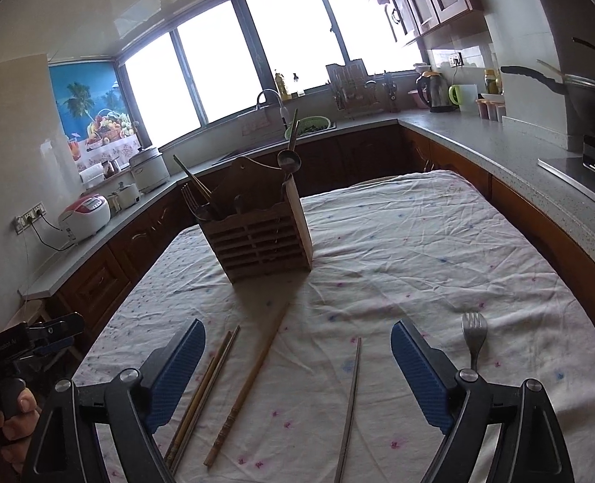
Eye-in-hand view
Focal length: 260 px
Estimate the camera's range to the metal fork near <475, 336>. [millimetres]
200mm, roughly.
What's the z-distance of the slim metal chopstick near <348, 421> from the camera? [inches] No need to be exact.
7in from the camera.
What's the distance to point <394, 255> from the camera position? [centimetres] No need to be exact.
It's 37cm away.
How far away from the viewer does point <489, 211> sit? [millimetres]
Maybe 380mm.
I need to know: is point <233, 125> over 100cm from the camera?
Yes.
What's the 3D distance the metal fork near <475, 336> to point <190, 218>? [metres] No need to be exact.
About 1.79m.
